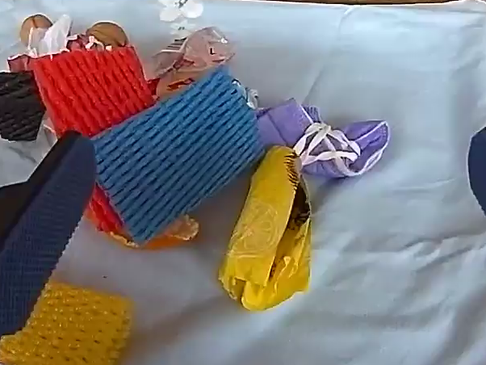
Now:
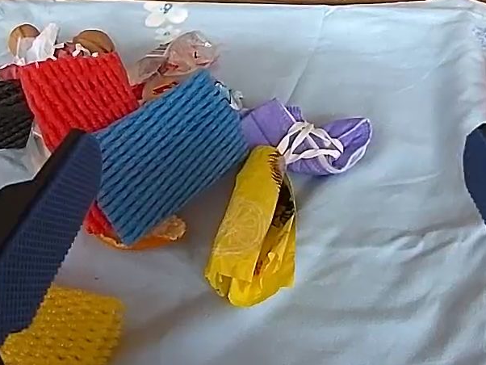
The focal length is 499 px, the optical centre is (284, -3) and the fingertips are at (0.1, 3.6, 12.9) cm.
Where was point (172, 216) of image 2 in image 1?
[185, 216]
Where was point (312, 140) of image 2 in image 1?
[329, 142]
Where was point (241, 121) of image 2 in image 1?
[258, 120]
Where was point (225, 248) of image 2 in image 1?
[240, 250]
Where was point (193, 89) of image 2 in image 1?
[210, 86]
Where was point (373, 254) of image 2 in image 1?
[388, 260]
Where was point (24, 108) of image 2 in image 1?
[36, 101]
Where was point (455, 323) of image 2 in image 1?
[471, 332]
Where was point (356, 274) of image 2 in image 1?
[371, 280]
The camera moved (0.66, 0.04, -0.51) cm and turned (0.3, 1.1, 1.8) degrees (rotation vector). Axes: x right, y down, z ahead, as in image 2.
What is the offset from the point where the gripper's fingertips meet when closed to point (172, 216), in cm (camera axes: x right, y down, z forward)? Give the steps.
Match in image 1: (185, 216)
Lens distortion: too large to triangulate
Depth by eye ≈ 22.9 cm
Right of the camera ≈ -5.7 cm
Down from the camera ≈ 11.0 cm
Offset = (right, down, depth) - fingertips = (-5.7, 11.0, 22.9) - (0.1, 3.6, 12.9) = (-5.8, 7.4, 10.0) cm
Between the fingers? no
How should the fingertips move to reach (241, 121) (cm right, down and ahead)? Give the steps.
Match in image 1: (258, 120)
Lens distortion: small
With the camera's turn undone = (258, 120) rotated by (-0.3, -1.1, -1.8) degrees = (252, 124)
Shift in x = 252 - 241 = 11 px
Pixels from centre = 252 - 284 = -32 px
Depth = (focal length × move right - pixels from centre × move ahead) / shift = (499 × 0.66 - (-32) × (-0.51)) / 11 = (329.34 - 16.32) / 11 = 313.02 / 11 = 28.5 cm
Right of the camera ≈ -2.5 cm
Down from the camera ≈ 7.3 cm
Offset = (right, down, depth) - fingertips = (-2.5, 7.3, 28.5) - (0.1, 3.6, 12.9) = (-2.6, 3.7, 15.6) cm
Between the fingers? no
